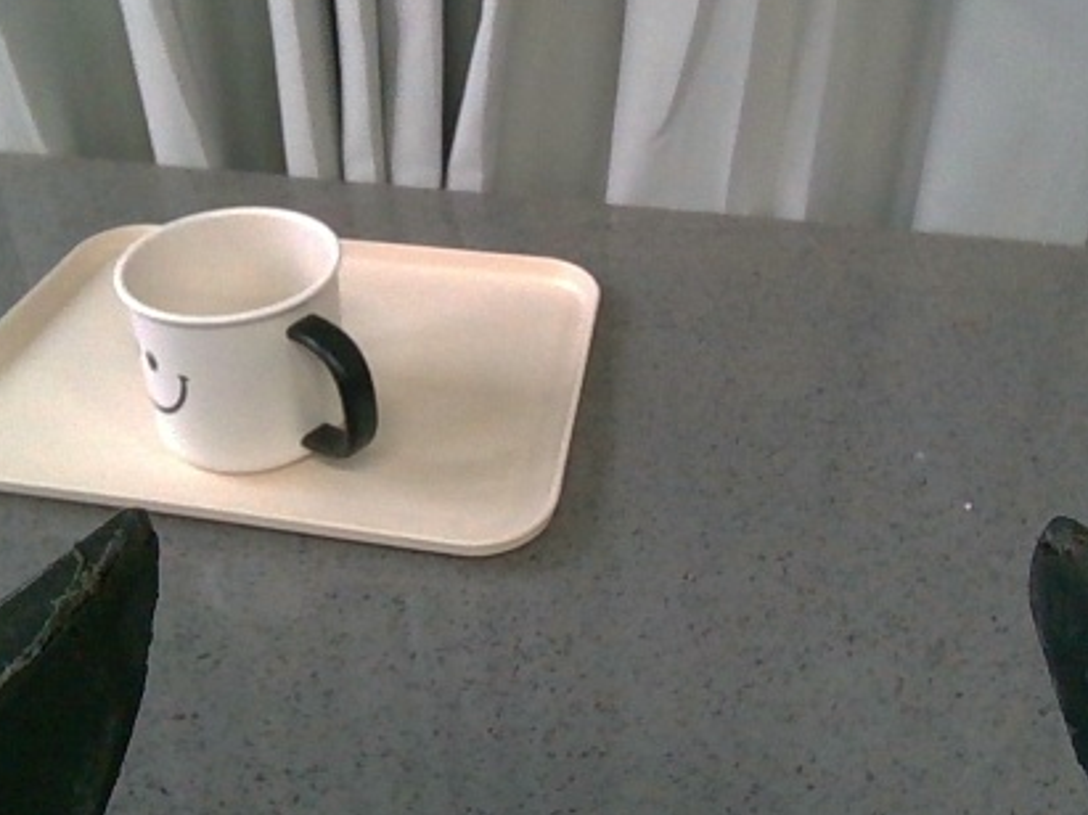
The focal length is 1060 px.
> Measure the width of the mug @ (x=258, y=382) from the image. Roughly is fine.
9 cm
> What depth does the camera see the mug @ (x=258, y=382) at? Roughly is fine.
43 cm
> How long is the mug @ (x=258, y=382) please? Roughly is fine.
12 cm
